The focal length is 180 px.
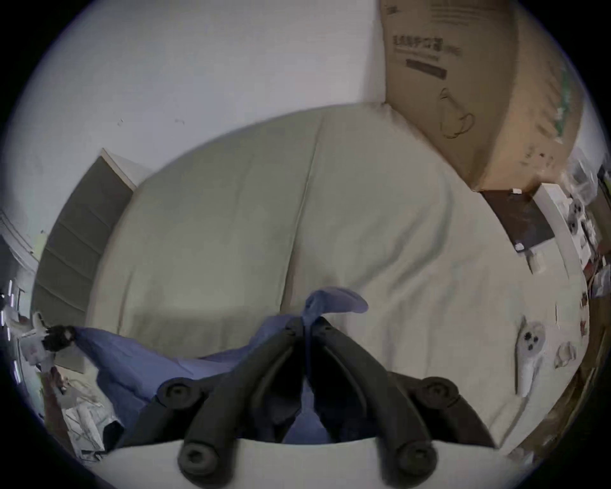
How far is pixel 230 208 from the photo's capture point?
38.0 cm

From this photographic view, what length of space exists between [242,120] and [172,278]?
70.7cm

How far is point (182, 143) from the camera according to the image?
0.678m

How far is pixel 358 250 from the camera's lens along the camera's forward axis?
26.5 centimetres

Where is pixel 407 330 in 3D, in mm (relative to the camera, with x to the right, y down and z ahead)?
(133, 111, 194)

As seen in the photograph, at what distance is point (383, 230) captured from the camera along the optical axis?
272 mm

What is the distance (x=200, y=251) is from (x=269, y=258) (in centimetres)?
16.6

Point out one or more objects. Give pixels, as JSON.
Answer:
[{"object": "vr controller", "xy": [529, 350]}, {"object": "blue cloth", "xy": [333, 303]}]

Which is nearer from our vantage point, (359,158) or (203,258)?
(203,258)

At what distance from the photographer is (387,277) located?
0.235 metres

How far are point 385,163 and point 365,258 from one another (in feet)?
0.785

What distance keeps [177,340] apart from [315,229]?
0.328m

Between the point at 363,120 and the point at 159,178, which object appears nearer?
the point at 363,120

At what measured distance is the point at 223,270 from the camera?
301mm

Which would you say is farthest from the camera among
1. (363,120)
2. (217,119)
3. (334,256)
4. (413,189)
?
(217,119)

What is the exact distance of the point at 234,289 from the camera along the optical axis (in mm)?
277

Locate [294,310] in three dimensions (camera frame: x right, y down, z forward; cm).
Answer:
(-1.6, 9.1, 24.1)

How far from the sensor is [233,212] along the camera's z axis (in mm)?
371
